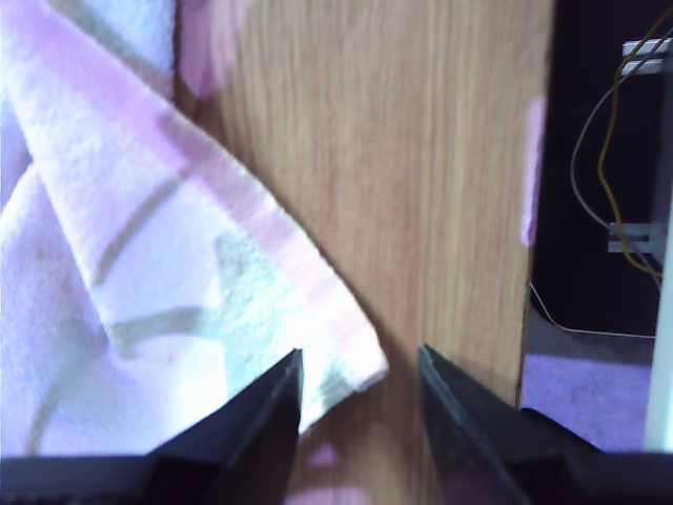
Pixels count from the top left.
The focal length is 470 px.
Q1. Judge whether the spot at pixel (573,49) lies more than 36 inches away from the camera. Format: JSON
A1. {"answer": false}

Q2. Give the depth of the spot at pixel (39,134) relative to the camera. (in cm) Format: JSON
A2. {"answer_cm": 13.4}

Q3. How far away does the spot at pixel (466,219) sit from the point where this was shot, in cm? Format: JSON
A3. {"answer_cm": 12.9}

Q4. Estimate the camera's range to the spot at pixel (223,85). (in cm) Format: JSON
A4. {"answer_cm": 14.4}

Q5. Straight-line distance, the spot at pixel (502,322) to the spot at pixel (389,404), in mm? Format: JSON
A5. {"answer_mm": 43}

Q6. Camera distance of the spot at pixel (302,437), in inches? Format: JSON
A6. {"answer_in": 6.2}

